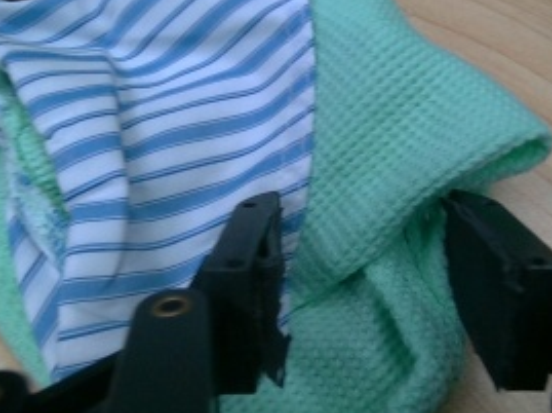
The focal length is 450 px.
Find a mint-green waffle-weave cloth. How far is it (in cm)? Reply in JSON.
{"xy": [423, 132], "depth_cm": 8.9}
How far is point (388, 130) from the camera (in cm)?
9.1
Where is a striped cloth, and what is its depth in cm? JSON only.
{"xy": [148, 62], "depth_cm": 12.1}
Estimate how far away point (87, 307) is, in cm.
8.7
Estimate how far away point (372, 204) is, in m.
0.088
